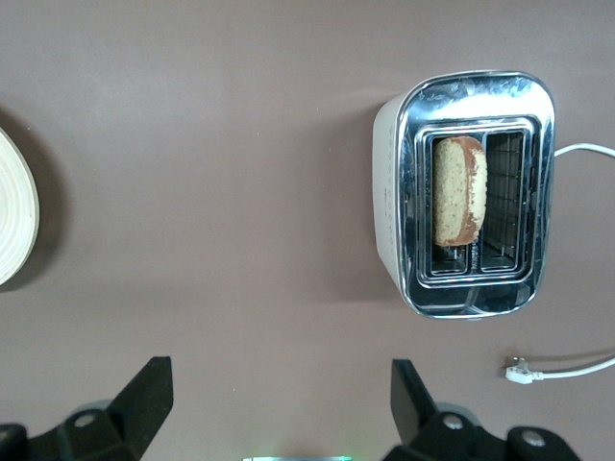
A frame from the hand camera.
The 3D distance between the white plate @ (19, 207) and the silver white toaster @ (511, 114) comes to 0.628 m.
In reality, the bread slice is 0.050 m wide.
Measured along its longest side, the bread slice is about 0.102 m.
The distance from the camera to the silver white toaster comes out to 0.345 m.
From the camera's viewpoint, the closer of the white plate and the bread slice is the bread slice.
